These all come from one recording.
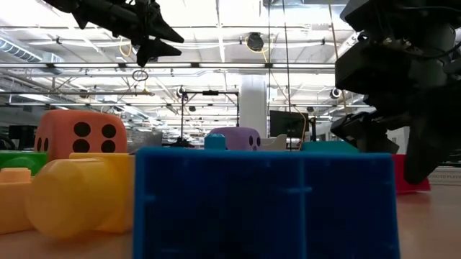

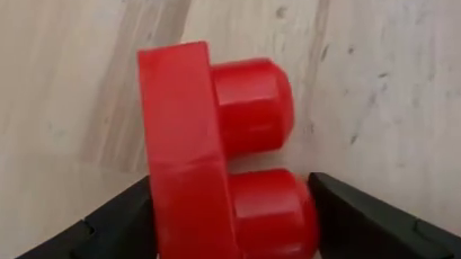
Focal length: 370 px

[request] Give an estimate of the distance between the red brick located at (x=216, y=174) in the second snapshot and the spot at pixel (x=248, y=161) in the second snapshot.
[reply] 0.031 meters
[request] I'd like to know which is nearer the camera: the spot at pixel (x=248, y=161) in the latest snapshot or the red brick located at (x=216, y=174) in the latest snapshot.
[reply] the red brick located at (x=216, y=174) in the latest snapshot
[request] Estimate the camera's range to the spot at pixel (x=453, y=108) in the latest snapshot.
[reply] 0.112 meters
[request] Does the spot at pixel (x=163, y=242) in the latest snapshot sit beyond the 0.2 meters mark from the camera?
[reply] no
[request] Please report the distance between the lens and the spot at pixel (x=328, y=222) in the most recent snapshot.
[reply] 0.093 meters
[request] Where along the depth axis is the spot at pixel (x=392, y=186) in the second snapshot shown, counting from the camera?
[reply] 0.109 meters
